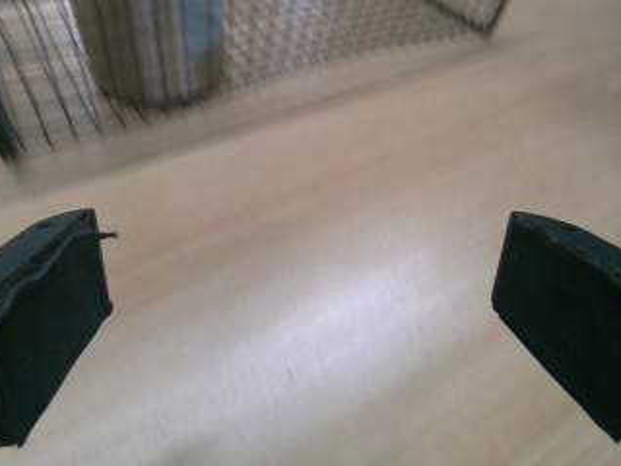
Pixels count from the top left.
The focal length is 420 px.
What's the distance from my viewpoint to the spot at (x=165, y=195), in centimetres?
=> 20.6 centimetres
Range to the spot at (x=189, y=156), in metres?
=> 0.226 metres
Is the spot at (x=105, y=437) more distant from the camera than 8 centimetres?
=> yes
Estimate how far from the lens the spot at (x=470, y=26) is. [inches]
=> 14.1 inches
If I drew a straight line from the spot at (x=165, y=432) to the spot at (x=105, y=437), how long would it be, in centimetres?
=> 2.0 centimetres
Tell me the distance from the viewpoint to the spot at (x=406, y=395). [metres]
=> 0.160 metres
